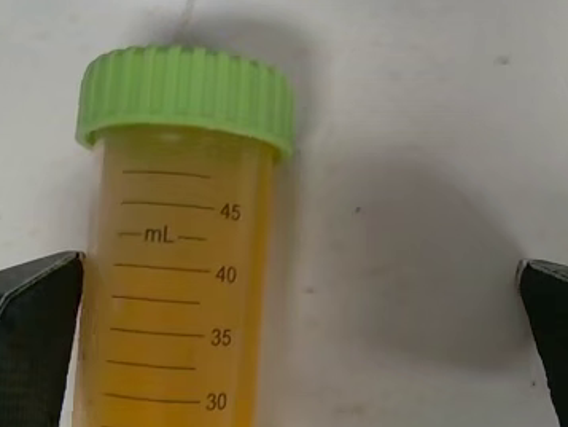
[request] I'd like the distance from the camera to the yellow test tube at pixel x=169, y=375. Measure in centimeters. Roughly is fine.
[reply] 9 cm.
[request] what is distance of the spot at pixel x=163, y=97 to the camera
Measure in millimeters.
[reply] 92 mm.
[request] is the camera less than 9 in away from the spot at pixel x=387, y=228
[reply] Yep.
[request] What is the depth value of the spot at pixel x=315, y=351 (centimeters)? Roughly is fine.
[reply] 11 cm.
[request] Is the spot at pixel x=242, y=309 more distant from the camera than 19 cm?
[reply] Nope.
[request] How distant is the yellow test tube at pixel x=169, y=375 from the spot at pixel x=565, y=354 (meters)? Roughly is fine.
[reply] 0.06 m.
